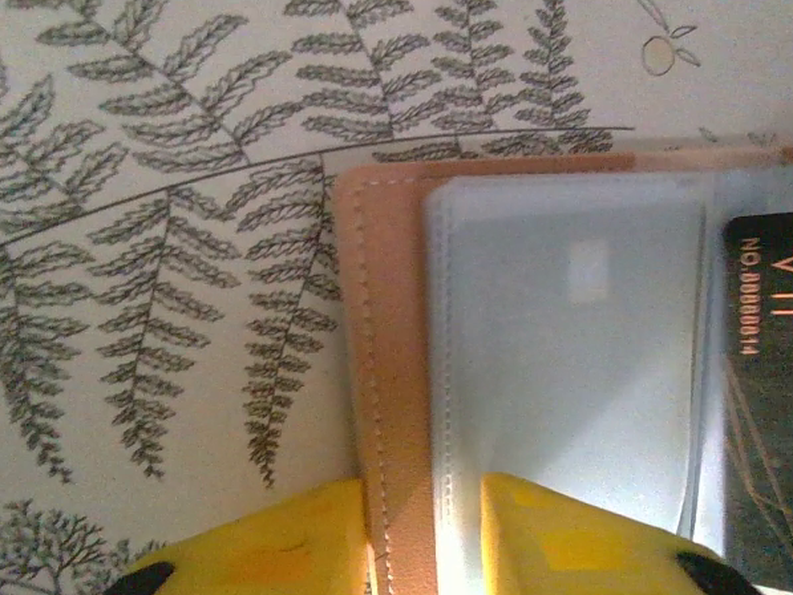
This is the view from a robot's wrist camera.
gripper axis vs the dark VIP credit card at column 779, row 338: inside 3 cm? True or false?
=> False
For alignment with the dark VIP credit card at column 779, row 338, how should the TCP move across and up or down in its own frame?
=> 7.3 cm to the right / 2.1 cm up
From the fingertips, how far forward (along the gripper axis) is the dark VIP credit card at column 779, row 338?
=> 2.4 cm
